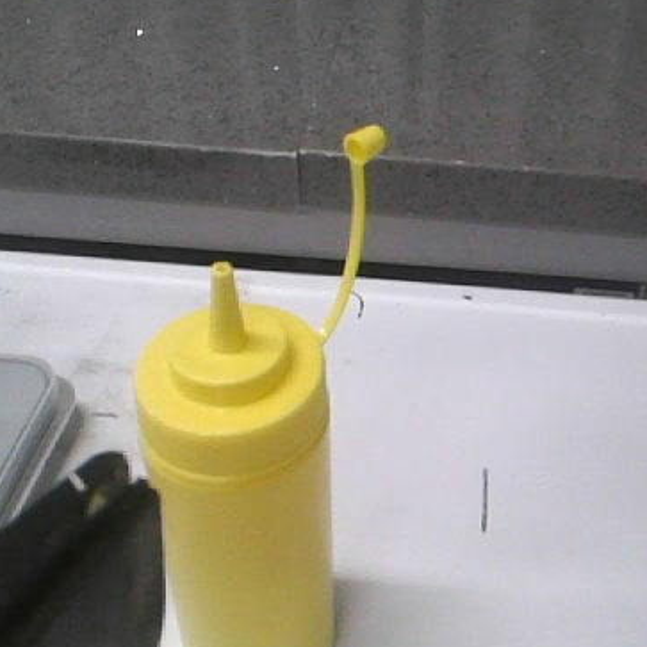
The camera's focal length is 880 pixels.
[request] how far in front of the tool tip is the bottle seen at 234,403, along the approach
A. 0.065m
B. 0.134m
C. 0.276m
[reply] B.
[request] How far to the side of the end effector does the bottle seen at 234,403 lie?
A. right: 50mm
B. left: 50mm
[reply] B.
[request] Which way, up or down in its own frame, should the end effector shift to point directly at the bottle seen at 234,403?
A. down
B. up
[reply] A.
